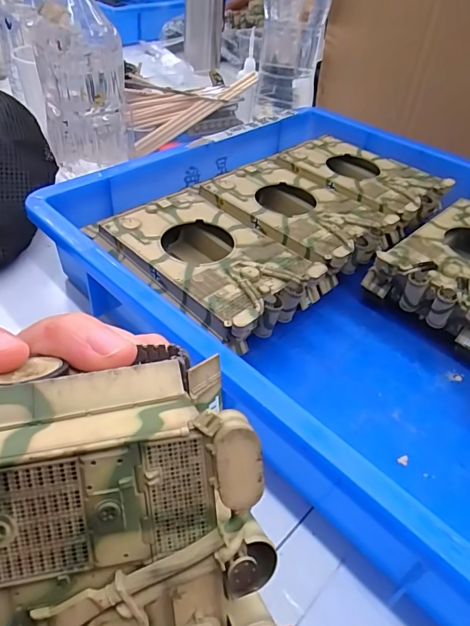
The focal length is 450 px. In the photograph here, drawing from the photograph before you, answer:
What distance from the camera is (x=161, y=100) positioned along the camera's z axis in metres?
0.543

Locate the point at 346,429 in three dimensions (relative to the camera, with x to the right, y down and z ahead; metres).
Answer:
(0.070, 0.073, 0.291)

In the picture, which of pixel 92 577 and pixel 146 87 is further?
pixel 146 87

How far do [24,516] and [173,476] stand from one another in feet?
0.100

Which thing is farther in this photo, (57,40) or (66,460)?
(57,40)

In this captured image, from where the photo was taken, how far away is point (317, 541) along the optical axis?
0.249m

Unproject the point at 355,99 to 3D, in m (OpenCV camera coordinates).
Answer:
(0.169, -0.301, 0.618)

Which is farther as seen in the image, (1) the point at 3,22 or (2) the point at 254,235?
(1) the point at 3,22

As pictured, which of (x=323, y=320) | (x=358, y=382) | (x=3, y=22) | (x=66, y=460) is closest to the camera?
(x=66, y=460)

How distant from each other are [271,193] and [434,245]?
149 mm

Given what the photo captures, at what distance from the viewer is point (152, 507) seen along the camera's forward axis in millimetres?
99

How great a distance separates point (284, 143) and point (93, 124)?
0.211 metres

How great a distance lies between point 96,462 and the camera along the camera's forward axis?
9.4cm

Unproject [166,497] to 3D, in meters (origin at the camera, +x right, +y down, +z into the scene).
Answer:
(-0.015, 0.039, 0.099)

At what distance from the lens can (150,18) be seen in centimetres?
88.3

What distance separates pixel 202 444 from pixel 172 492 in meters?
0.012

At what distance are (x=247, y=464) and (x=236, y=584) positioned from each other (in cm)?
2.9

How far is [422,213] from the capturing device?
1.357 ft

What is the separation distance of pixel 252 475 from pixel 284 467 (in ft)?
0.599

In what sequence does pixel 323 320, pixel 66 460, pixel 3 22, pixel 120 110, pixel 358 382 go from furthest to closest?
pixel 3 22 > pixel 120 110 > pixel 323 320 > pixel 358 382 > pixel 66 460

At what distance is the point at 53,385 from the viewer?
107mm

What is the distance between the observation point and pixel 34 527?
0.094 meters

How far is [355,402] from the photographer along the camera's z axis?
307 millimetres
